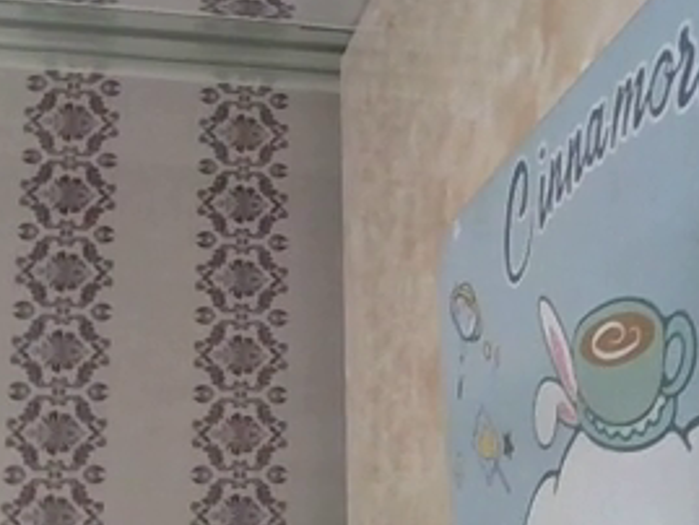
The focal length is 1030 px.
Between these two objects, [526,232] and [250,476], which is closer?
[526,232]

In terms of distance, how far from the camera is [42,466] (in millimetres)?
729

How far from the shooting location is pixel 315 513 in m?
0.757

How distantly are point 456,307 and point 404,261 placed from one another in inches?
13.65

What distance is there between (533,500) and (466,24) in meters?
0.335

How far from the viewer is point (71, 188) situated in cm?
78.2

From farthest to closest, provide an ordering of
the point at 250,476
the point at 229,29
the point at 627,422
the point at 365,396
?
the point at 229,29, the point at 250,476, the point at 365,396, the point at 627,422

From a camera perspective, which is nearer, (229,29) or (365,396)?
(365,396)

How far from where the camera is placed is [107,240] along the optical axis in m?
0.779

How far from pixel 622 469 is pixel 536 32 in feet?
0.897

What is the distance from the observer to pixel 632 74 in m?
0.153

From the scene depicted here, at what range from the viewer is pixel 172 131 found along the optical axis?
809mm

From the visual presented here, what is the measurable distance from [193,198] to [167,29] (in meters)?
0.133

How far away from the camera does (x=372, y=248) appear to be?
654 mm

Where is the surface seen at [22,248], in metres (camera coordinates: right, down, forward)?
(-0.244, -0.010, 0.764)

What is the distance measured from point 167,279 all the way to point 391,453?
269 millimetres

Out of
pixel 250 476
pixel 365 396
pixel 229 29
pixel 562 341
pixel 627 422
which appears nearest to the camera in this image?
pixel 627 422

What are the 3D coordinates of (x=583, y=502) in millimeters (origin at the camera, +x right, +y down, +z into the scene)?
(38, 39, 165)

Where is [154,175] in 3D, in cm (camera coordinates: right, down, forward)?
(-15.1, -6.7, 79.8)

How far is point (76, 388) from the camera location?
2.453ft

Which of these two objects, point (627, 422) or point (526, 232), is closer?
point (627, 422)

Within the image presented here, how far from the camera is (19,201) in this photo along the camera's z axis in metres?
0.772

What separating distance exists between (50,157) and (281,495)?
1.020 ft
